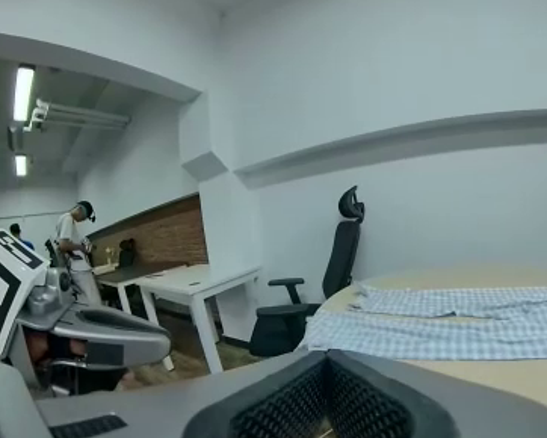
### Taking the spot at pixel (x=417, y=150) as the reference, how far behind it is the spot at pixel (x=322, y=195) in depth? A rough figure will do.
Approx. 37 cm.

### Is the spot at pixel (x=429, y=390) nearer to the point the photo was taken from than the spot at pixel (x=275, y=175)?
Yes.

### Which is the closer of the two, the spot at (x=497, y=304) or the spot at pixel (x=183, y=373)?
The spot at (x=497, y=304).

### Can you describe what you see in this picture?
Your view shows a white-walled room with a black office chair, a white table, a wooden-looking tabletop with a blue and white checked cloth on it, grey and white robotic equipment on the left, and a person in a cap standing in the background.

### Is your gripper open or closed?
The tips of your gripper look closed together, with only a small gap between the pads lower down.

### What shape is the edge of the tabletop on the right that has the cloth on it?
Its edge looks curved.

